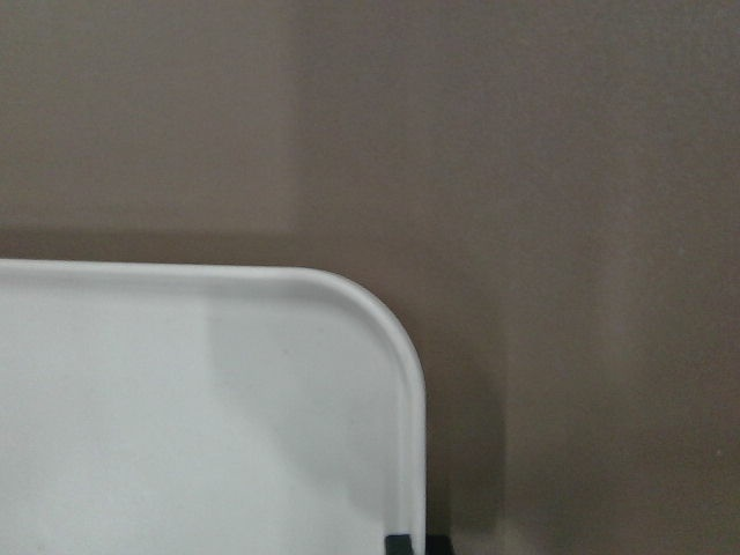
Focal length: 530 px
Hey, which is nearer the camera, point (161, 471) or point (686, 103)?
Answer: Point (686, 103)
Hey, which is nearer the camera, point (301, 198) or point (702, 399)?
Answer: Point (702, 399)
Can you tell how far point (460, 19) is from the camera?
Answer: 12.8 cm
Looking at this photo, what's the depth of point (509, 472)?
Answer: 14.3 cm
What is the true 3D distance from point (459, 211) to point (161, 471)?
Answer: 11.1 cm
